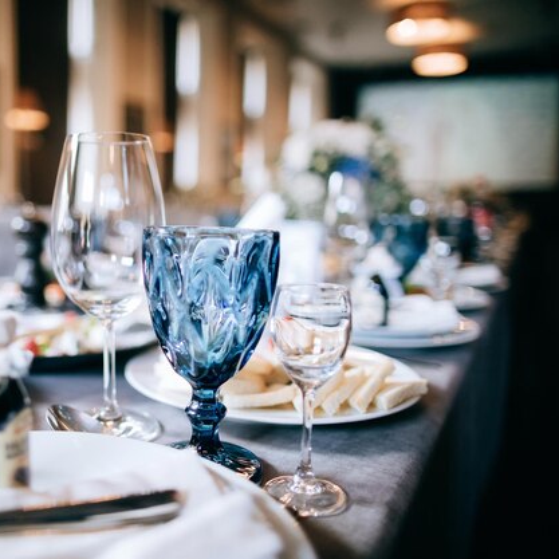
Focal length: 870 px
How long would the blue glass goblet at (211, 318) be if I held it up to a ruler? Roughly is fine.
157 mm

From this photo, how wide is the blue glass goblet at (211, 318)? Roughly is fine.
75 mm

Tell me which of the wine glass at (105, 247) and the blue glass goblet at (211, 318) sits nearer to the lens.
the blue glass goblet

